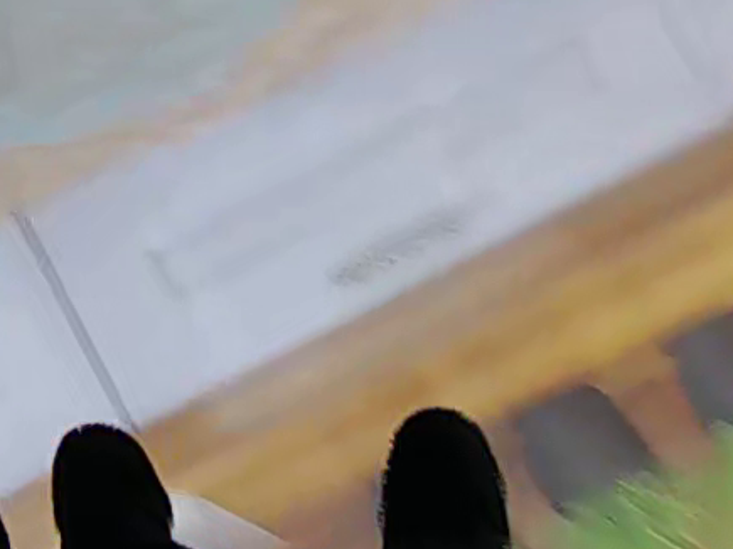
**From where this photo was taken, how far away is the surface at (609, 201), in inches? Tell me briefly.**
Approximately 20.3 inches.

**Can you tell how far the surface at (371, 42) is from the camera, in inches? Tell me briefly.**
I'd say 18.2 inches.

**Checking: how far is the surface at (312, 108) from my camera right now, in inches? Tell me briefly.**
About 19.3 inches from the camera.

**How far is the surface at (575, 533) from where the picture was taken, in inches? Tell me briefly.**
About 19.1 inches.

